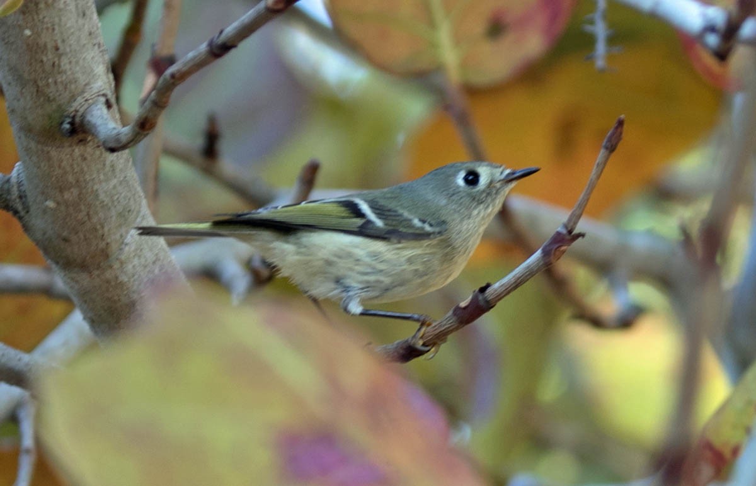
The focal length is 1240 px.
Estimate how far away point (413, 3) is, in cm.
30.2
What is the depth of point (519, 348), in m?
0.355
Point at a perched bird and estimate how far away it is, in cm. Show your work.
Pixel: (373, 234)
Endpoints: (143, 234), (536, 170)
Size in the image = sqrt((536 - 143)^2 + (234 - 170)^2) = 398 px
Real size ≈ 9.7 cm
Distance from the camera = focal length * real size / size in the image = 1240 * 9.7 / 398 = 30.2 cm
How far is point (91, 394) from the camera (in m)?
0.157
